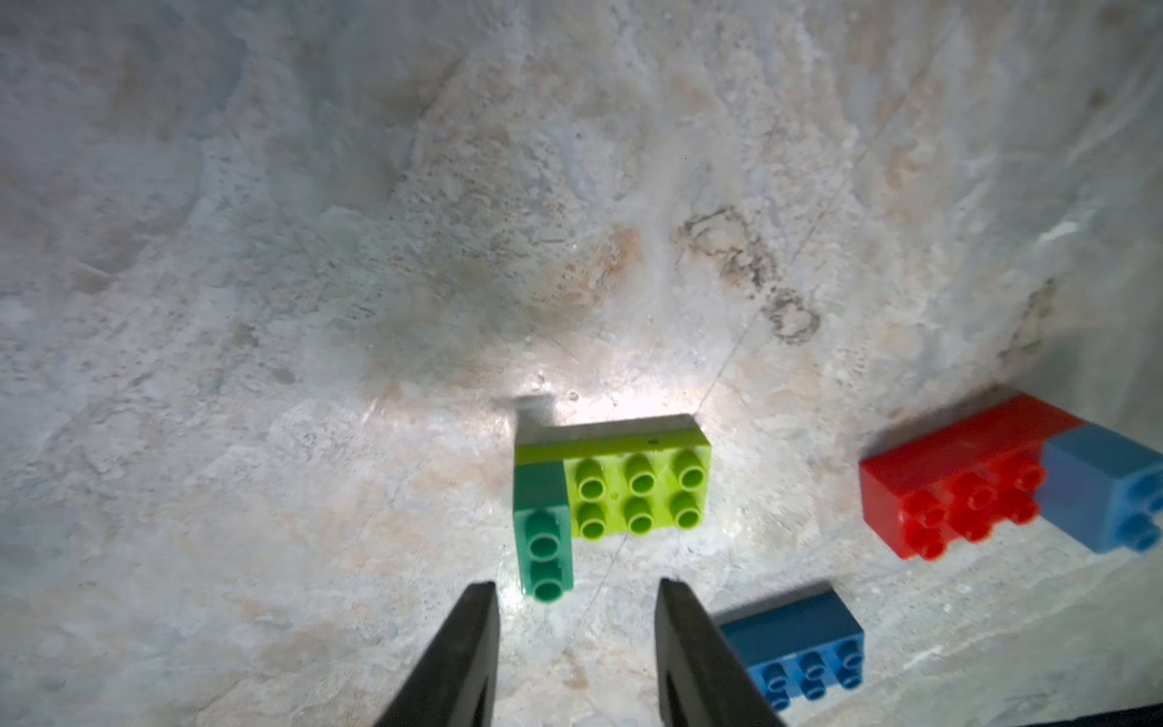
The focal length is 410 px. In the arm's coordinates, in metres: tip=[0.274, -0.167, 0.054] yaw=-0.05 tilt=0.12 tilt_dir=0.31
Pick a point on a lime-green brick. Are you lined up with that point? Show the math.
Lime-green brick: pixel (638, 497)
Spot straight below the gripper: (568, 541)
Error right in the picture ≈ 0.025 m
Error up in the picture ≈ -0.006 m (as if seen from straight overhead; perspective puts the point's pixel above the landing spot)
Picture right, in the arm's axes = (cos(yaw), sin(yaw)) = (cos(-0.05), sin(-0.05)) = (0.999, -0.050)
Picture up, in the arm's axes = (-sin(yaw), cos(yaw)) = (0.050, 0.999)
Move = error right * picture right + error up * picture up = 0.025 * (0.999, -0.050) + (-0.006) * (0.050, 0.999) = (0.025, -0.007) m
Goal = tip + move = (0.274, -0.167) + (0.025, -0.007) = (0.299, -0.174) m
Distance to move = sqrt(0.025^2 + (-0.007)^2) = 0.026 m
Lined up (within 0.02 m)? 0.026 >= 0.02, so no
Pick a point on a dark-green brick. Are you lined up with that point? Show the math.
Dark-green brick: pixel (542, 541)
Spot straight below the gripper: (568, 541)
Error right in the picture ≈ -0.007 m
Error up in the picture ≈ 0.000 m
Picture right, in the arm's axes = (cos(yaw), sin(yaw)) = (cos(-0.05), sin(-0.05)) = (0.999, -0.050)
Picture up, in the arm's axes = (-sin(yaw), cos(yaw)) = (0.050, 0.999)
Move = error right * picture right + error up * picture up = -0.007 * (0.999, -0.050) + 0.000 * (0.050, 0.999) = (-0.007, 0.000) m
Goal = tip + move = (0.274, -0.167) + (-0.007, 0.000) = (0.267, -0.167) m
Distance to move = sqrt((-0.007)^2 + 0.000^2) = 0.007 m
Lined up (within 0.02 m)? 0.007 < 0.02, so yes
